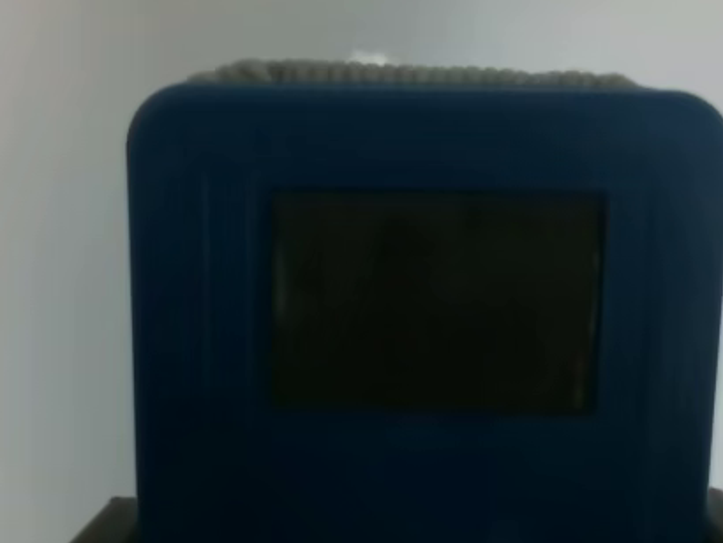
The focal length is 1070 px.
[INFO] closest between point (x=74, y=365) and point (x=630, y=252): point (x=630, y=252)
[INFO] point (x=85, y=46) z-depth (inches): 10
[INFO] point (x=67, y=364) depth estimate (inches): 10
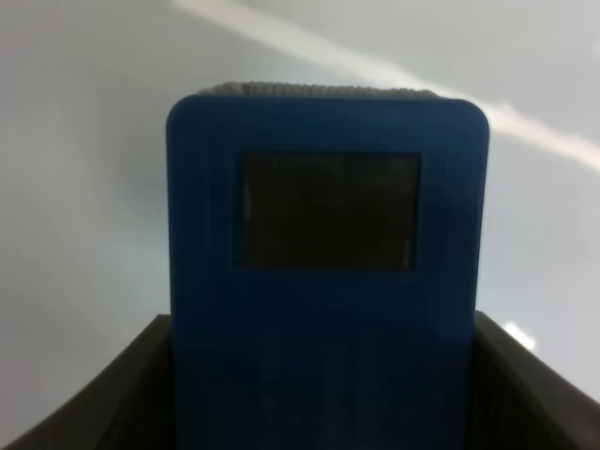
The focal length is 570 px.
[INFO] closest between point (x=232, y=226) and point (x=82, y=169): point (x=232, y=226)
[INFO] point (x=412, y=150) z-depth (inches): 4
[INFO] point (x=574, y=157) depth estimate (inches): 11
